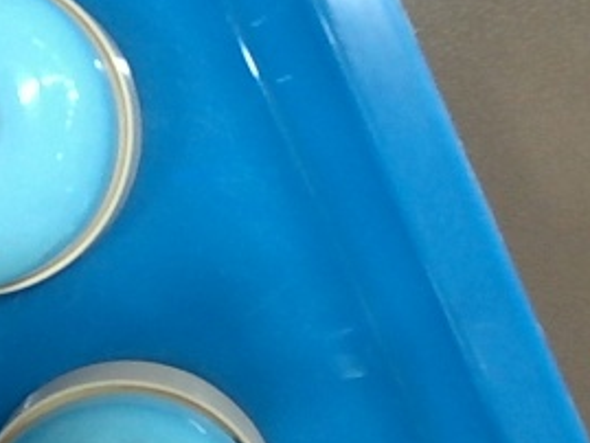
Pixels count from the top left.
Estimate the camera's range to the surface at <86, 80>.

~6 inches

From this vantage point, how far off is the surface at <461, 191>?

~6 inches

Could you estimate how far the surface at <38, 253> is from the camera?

~6 inches

